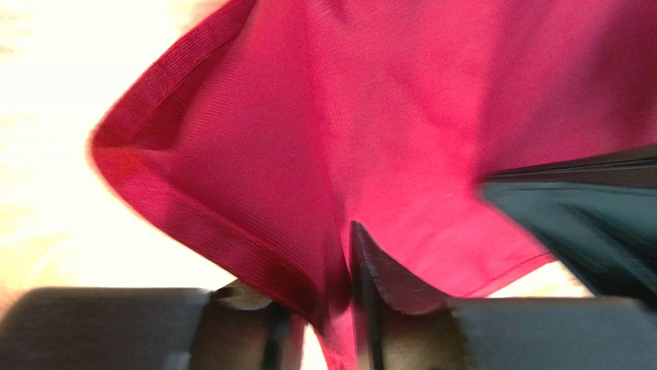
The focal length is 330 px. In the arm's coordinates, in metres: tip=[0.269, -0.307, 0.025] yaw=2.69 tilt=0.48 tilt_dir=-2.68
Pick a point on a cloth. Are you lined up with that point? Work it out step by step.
Cloth: pixel (325, 113)
Where the gripper would land: (330, 228)
Gap right in the picture ≈ 0.000 m
Gap up in the picture ≈ 0.051 m
Picture right, in the arm's axes = (cos(yaw), sin(yaw)) = (cos(2.69), sin(2.69)) = (-0.900, 0.436)
Picture up, in the arm's axes = (-sin(yaw), cos(yaw)) = (-0.436, -0.900)
Move = gap right * picture right + gap up * picture up = 0.000 * (-0.900, 0.436) + 0.051 * (-0.436, -0.900) = (-0.022, -0.046) m
Goal = tip + move = (0.269, -0.307) + (-0.022, -0.046) = (0.247, -0.353) m
Distance to move = sqrt((-0.022)^2 + (-0.046)^2) = 0.051 m
Lined up (within 0.02 m)? 0.051 >= 0.02, so no
